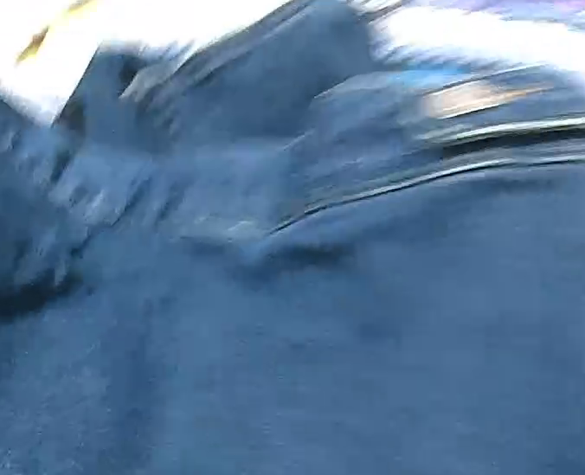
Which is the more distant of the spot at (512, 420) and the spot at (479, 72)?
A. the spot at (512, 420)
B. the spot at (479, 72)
B
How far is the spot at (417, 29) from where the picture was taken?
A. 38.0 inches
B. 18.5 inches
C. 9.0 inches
C
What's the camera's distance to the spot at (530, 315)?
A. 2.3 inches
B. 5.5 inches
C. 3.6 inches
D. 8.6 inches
B
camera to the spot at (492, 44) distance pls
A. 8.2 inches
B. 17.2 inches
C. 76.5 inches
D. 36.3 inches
A
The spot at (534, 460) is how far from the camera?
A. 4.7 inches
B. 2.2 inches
A
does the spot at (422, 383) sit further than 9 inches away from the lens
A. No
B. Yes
A
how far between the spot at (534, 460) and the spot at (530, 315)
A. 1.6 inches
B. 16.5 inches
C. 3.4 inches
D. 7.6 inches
A
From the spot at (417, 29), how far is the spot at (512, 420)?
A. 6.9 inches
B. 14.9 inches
A
